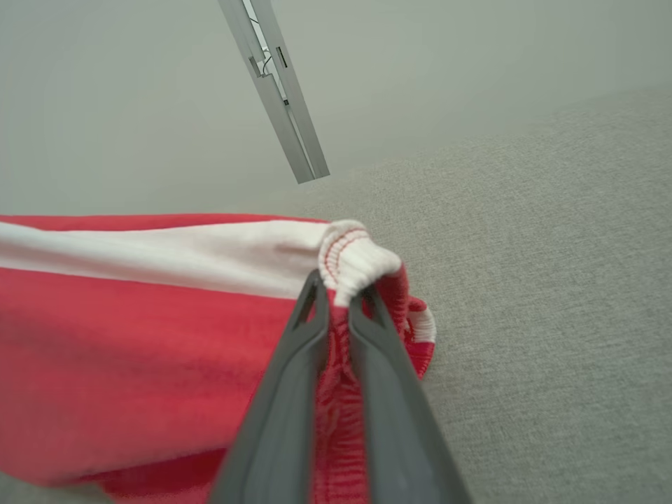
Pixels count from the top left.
### Is the camera closer to the spot at [267, 146] than to the spot at [620, 309]?
A) No
B) Yes
A

### How far into the scene is the spot at [188, 71], counting from the camera?
A) 29.2 centimeters
B) 62.8 centimeters
B

### In this image, is the spot at [481, 383] over 40 centimeters away from the camera?
A) Yes
B) No
B

### How far into the scene is the spot at [221, 235], counting from the camera?
A) 11.6 centimeters
B) 23.7 centimeters
C) 16.6 centimeters
A

### Give me the range from the camera to the spot at [324, 131].
A) 69.0 centimeters
B) 101.5 centimeters
C) 149.4 centimeters
D) 46.8 centimeters
A

### distance from camera to the spot at [161, 85]?
A) 30.3 centimeters
B) 20.8 centimeters
C) 64.2 centimeters
D) 44.1 centimeters
C

